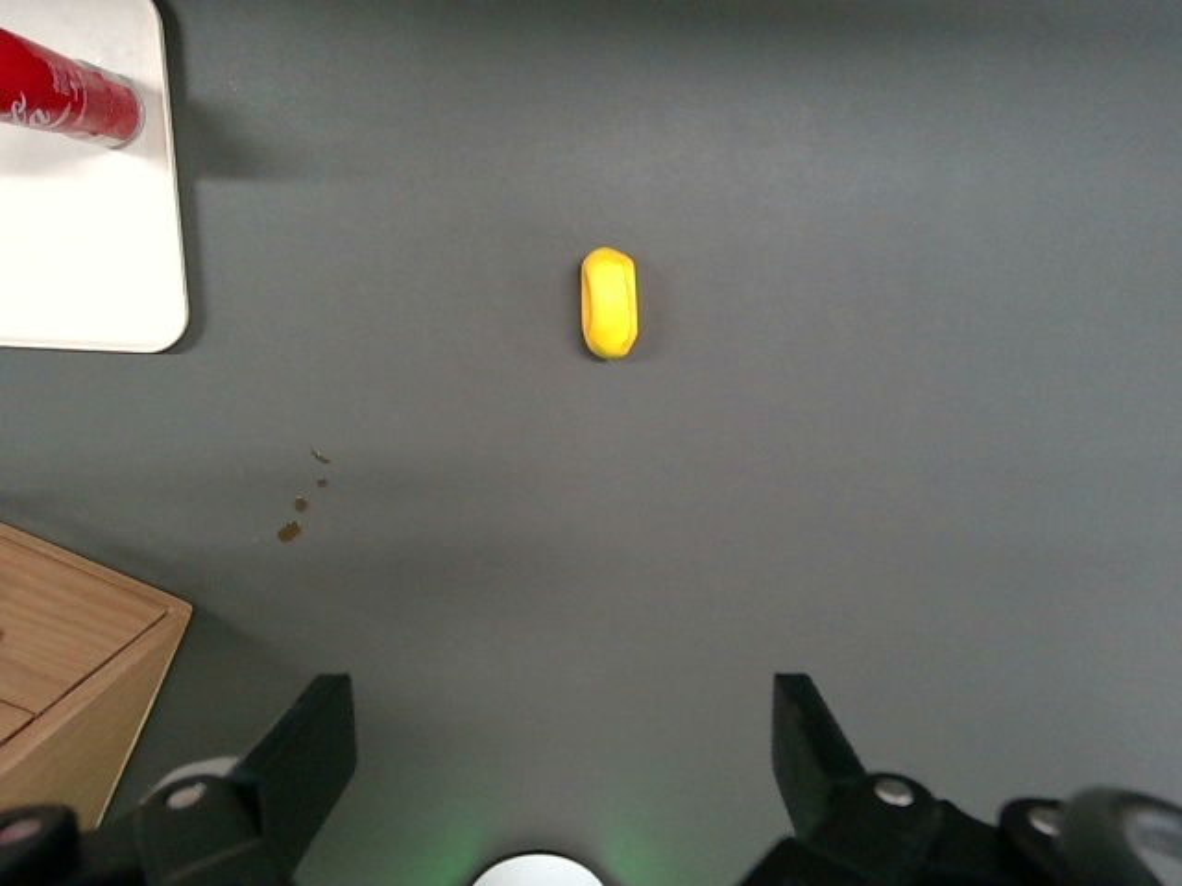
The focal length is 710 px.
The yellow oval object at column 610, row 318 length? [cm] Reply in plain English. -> Somewhere around 8.1 cm.
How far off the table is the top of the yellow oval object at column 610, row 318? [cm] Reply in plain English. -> It reaches 4.6 cm.
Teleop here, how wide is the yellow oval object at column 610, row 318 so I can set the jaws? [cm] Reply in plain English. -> It's about 4.0 cm across.
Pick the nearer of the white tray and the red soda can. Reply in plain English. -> The red soda can is closest.
